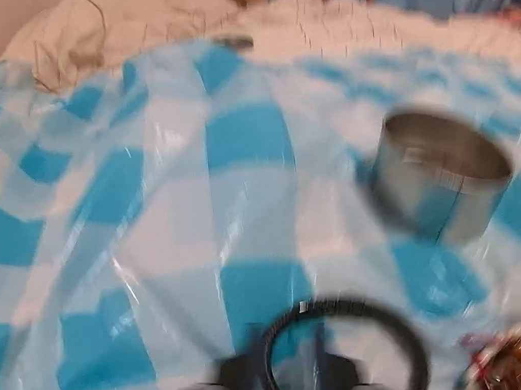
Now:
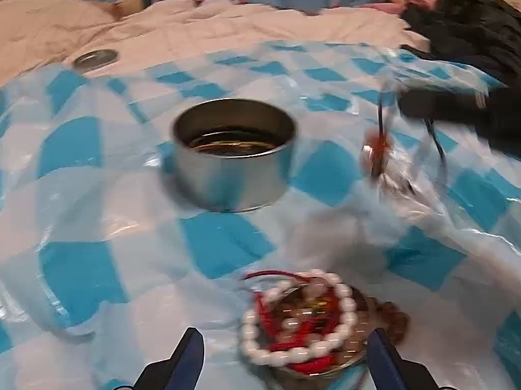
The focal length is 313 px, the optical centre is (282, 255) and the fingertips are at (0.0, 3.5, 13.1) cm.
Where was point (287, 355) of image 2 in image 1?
out of view
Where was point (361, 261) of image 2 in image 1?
out of view
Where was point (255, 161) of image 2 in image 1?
[471, 191]
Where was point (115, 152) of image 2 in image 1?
[306, 150]
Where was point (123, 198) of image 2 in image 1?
[318, 207]
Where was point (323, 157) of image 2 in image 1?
[519, 192]
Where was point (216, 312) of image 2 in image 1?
[436, 363]
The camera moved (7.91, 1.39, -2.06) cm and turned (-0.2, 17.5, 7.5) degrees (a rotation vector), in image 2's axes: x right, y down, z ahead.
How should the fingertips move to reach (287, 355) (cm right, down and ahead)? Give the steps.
Match in image 1: out of view, so can't triangulate
Estimated depth ≈ 14.4 cm
Right of the camera ≈ 0.2 cm
Down from the camera ≈ 4.8 cm
Offset = (right, down, depth) - fingertips = (0.2, 4.8, 14.4) - (0.0, 3.5, 13.1) = (0.2, 1.3, 1.3) cm
Between the fingers? maybe
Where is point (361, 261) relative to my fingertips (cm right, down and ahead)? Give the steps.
Match in image 1: out of view, so can't triangulate
Estimated depth ≈ 20.7 cm
Right of the camera = (x - centre x) × depth / focal length = (361 - 282) × 20.7 / 313 = 5.2 cm
Down from the camera = (y - centre y) × depth / focal length = (261 - 255) × 20.7 / 313 = 0.4 cm
Offset = (right, down, depth) - fingertips = (5.2, 0.4, 20.7) - (0.0, 3.5, 13.1) = (5.2, -3.1, 7.6) cm
Between the fingers? no
